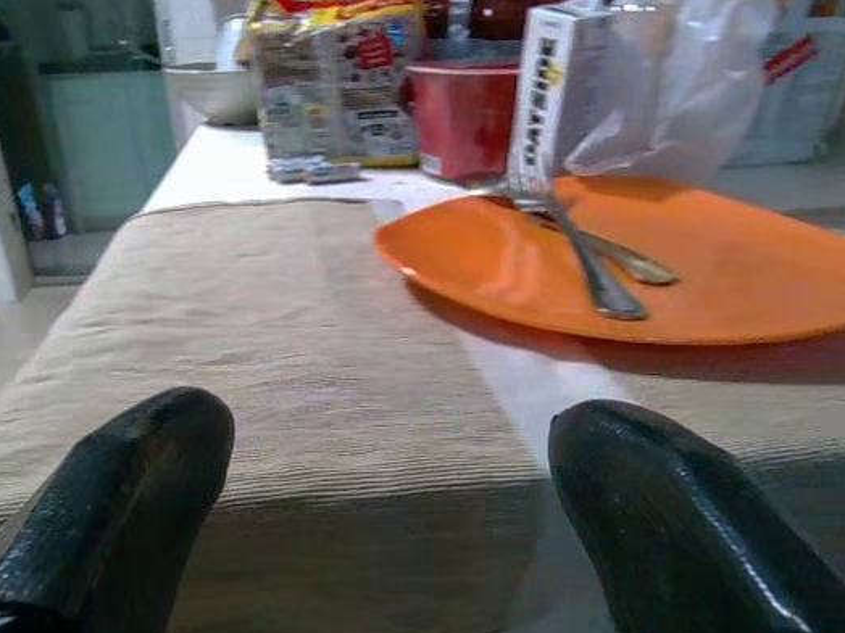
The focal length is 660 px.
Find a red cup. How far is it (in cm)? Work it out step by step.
Pixel: (465, 100)
Opposite edges: (463, 62), (463, 179)
Size in the image = 179 - 62 = 117 px
Actual size ~ 8.3 cm
Distance from the camera = focal length * actual size / size in the image = 660 * 8.3 / 117 = 46.8 cm
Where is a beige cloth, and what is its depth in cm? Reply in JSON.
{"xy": [368, 540], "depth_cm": 20.0}
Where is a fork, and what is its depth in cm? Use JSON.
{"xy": [611, 298], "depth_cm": 28.4}
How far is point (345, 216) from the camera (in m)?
0.434
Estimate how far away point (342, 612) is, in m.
0.216
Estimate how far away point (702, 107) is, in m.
0.396
